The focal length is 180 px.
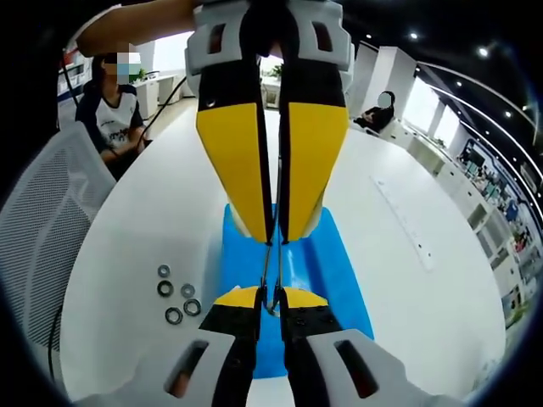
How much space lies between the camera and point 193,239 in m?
0.204

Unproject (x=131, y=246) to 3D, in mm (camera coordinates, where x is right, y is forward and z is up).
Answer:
(-182, 172, -50)

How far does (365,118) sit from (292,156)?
2.361 meters

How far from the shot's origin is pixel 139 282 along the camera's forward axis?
0.145 meters

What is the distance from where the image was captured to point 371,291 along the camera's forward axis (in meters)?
0.192

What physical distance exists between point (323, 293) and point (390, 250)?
0.523ft

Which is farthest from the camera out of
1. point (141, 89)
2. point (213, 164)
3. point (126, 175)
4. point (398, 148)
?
point (141, 89)

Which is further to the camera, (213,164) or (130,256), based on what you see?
(130,256)

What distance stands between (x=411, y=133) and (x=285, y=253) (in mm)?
3200

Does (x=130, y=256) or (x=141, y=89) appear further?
(x=141, y=89)

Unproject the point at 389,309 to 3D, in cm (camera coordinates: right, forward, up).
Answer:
(15.4, 17.3, -13.6)

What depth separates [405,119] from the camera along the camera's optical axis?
3.080 metres

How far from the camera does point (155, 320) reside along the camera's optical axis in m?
0.124

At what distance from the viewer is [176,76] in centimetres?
270.9

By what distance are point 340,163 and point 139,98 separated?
347.9cm

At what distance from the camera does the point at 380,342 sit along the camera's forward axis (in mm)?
139

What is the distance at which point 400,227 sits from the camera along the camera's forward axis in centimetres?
29.8
